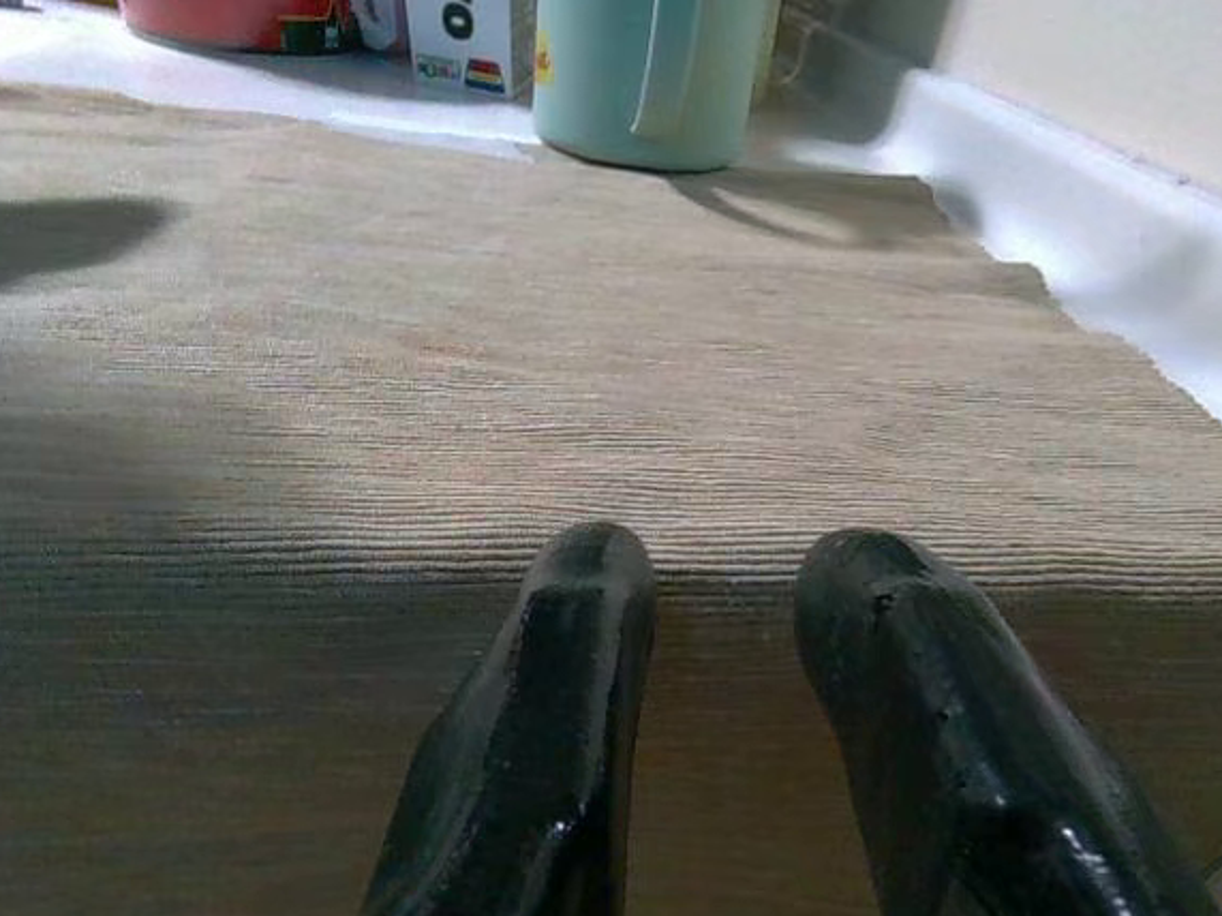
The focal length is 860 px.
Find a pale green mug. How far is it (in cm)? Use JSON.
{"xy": [640, 80], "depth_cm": 28.5}
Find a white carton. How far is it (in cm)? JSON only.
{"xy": [474, 43], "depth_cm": 37.9}
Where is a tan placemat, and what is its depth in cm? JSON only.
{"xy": [302, 373], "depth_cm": 15.6}
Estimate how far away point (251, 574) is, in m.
0.116
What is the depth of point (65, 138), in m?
0.250
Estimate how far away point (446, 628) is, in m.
0.125
